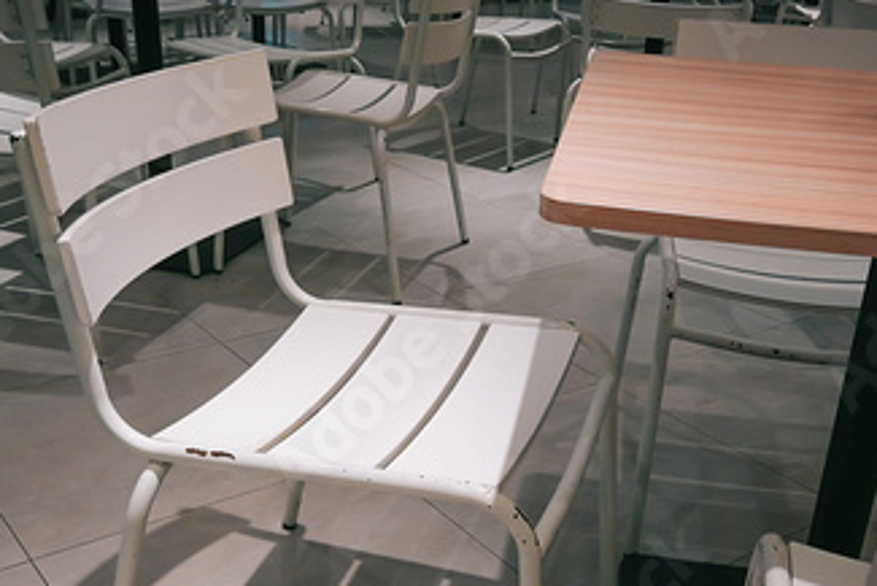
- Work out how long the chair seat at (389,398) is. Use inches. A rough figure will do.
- 19 inches.
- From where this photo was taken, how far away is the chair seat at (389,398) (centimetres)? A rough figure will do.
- 154 centimetres.
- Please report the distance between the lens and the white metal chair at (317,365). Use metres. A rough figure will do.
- 1.61 metres.
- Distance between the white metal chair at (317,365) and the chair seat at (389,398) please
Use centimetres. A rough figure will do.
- 12 centimetres.
